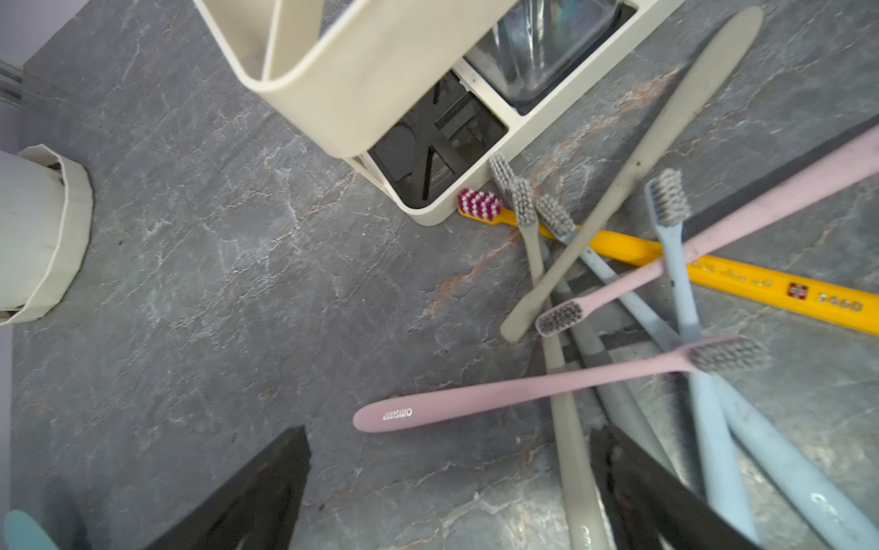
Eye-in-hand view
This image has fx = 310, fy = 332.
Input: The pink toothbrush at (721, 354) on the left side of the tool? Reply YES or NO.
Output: NO
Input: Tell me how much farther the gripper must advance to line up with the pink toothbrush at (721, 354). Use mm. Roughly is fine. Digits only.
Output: 22
